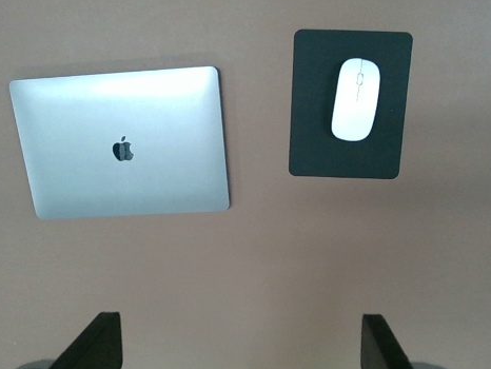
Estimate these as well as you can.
<question>If a curtain were drawn across the photo starting from the left edge, would the white mouse be hidden before the centre is?
a: no b: yes</question>
<answer>a</answer>
<question>Suppose a calibration error shifted a marker from the closed silver laptop to the white mouse. In which direction is the shift, left or right?
a: right b: left</question>
<answer>a</answer>
<question>Pushing the closed silver laptop from its right side in the image, would it travel toward the middle or the edge of the photo?
a: the middle b: the edge</question>
<answer>b</answer>
